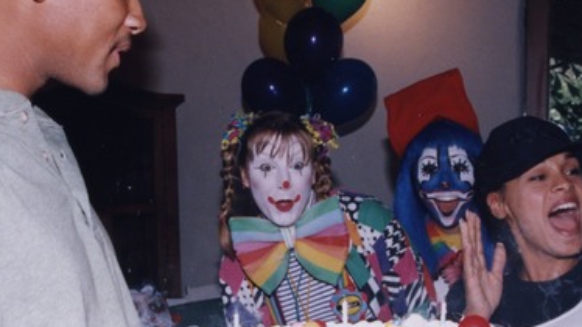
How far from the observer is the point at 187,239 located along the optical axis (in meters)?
5.55

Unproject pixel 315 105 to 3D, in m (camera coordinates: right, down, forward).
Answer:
(0.15, -0.37, 4.33)

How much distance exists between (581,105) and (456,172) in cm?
163

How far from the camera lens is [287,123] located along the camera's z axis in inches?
121

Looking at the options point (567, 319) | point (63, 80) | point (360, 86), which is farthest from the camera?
point (360, 86)

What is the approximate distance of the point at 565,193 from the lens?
2267 millimetres

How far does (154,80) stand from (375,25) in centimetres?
186

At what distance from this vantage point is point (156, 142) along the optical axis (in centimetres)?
521

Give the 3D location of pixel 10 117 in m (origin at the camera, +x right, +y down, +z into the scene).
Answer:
(-0.49, -0.08, 1.18)

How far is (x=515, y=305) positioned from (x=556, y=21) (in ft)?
10.2

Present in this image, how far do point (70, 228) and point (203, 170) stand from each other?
14.2ft

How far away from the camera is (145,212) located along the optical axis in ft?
16.7

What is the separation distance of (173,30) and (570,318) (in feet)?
14.1

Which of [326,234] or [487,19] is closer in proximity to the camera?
[326,234]

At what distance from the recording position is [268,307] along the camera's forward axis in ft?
9.67

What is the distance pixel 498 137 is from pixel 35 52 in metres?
1.69

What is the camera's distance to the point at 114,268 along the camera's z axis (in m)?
1.36

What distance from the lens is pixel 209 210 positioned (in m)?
5.52

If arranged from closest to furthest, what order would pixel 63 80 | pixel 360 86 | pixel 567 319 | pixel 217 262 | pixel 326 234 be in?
pixel 63 80 → pixel 567 319 → pixel 326 234 → pixel 360 86 → pixel 217 262

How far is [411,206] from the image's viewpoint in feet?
11.3

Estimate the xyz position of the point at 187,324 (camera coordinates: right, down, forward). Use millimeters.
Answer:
(-658, 1023, 4256)

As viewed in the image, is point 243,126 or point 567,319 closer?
point 567,319

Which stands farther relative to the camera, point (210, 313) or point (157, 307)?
point (210, 313)
